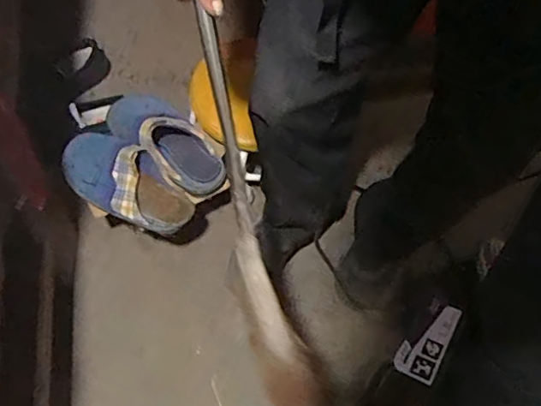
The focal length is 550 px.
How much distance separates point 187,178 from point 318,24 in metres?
0.48

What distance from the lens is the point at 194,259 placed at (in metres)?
1.13

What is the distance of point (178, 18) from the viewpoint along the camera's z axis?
4.822 ft

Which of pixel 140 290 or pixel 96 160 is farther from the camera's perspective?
pixel 140 290

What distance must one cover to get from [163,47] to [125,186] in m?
0.58

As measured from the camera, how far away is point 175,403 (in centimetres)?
100.6

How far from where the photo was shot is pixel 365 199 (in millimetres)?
1141

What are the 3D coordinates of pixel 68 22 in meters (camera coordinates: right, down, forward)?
(-0.493, -0.439, 1.347)

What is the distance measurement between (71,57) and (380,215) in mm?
803

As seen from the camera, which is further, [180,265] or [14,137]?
[180,265]

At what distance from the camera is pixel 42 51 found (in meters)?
1.24

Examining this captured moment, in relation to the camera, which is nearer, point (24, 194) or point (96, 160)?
point (24, 194)

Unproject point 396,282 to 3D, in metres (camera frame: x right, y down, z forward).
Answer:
(0.255, 0.160, 1.117)

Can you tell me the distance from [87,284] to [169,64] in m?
0.61

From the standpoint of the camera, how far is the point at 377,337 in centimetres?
109.7

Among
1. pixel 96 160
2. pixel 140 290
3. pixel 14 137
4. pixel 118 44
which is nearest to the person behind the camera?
pixel 14 137

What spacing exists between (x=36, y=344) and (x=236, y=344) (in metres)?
0.37

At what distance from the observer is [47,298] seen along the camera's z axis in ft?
2.95

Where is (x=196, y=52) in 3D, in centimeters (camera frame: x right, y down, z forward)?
(-19.4, -39.4, 145.2)

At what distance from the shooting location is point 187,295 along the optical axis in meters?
1.10

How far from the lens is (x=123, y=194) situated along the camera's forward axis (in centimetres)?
98.2

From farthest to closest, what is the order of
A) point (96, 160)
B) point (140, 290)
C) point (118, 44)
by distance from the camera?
point (118, 44), point (140, 290), point (96, 160)

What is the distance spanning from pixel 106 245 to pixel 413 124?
70.9 centimetres
